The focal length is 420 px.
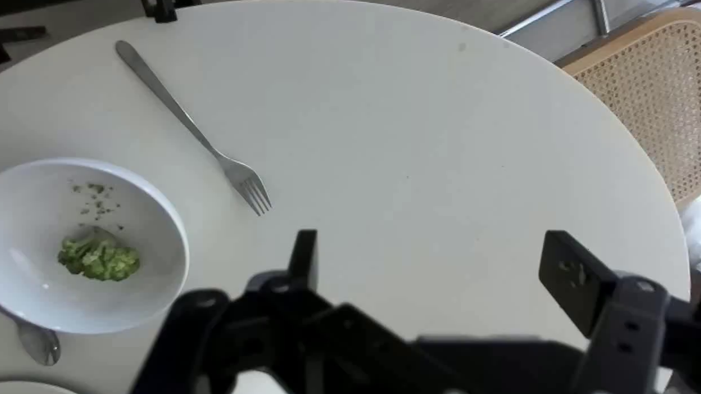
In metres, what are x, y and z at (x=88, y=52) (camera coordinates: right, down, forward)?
(-0.220, -0.122, 0.350)

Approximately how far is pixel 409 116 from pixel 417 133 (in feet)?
0.067

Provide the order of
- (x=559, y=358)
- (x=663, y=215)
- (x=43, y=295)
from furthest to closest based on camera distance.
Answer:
(x=663, y=215), (x=43, y=295), (x=559, y=358)

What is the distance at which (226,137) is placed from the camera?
0.400 meters

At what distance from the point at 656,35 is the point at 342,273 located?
0.730 m

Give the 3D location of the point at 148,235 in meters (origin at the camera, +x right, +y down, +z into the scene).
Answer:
(-0.203, 0.039, 0.419)

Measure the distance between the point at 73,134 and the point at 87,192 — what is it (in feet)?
0.179

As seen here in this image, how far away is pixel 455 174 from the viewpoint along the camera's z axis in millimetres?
460

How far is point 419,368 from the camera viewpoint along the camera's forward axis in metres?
0.075

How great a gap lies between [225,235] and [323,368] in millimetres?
370

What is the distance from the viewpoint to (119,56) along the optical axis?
1.167 ft

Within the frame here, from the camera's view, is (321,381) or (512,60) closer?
(321,381)

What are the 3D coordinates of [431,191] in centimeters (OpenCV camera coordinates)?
(9.1, -0.6, 46.4)

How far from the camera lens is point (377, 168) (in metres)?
0.441

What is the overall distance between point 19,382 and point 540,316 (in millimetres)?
652

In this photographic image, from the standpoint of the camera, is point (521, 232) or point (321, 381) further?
point (521, 232)

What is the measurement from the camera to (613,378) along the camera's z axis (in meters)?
0.073

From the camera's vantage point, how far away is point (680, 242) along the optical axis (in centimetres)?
56.6

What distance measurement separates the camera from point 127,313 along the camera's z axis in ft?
1.398

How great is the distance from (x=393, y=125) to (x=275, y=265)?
0.666ft

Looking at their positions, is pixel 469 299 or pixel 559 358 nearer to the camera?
pixel 559 358

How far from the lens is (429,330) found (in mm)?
562

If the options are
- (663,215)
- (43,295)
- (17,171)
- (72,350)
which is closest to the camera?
(17,171)
